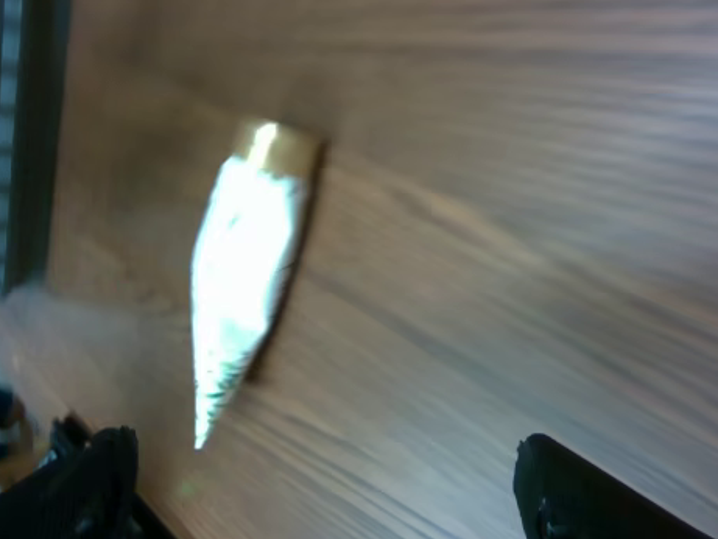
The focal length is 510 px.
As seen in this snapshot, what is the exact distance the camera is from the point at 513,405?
0.849 ft

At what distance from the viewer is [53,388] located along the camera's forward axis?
538 mm

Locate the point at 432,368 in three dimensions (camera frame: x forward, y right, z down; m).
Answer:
(0.281, 0.040, 0.055)

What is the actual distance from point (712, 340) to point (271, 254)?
212mm

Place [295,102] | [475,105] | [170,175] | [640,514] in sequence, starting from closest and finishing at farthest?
1. [640,514]
2. [475,105]
3. [295,102]
4. [170,175]

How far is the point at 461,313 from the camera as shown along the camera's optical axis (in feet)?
0.89

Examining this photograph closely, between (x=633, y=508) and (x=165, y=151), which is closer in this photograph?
(x=633, y=508)

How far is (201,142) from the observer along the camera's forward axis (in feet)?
1.20

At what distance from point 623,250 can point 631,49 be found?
0.277 feet

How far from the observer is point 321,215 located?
313 mm

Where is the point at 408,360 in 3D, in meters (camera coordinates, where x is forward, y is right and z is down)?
(0.289, 0.028, 0.052)

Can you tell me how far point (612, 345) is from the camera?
0.23 m

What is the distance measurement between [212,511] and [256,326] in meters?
0.19

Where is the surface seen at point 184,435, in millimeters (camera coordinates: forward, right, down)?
(412, -146, 139)

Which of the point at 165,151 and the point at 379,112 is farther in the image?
the point at 165,151

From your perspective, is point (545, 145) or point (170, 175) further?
point (170, 175)

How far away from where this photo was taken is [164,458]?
1.414 feet

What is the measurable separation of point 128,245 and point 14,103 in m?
0.17

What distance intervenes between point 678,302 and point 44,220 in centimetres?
54.1

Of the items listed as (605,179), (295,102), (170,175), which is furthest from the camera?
(170,175)

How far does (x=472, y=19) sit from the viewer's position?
25.3 centimetres

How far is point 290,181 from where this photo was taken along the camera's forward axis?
0.902ft

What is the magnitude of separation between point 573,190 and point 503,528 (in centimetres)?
17.6
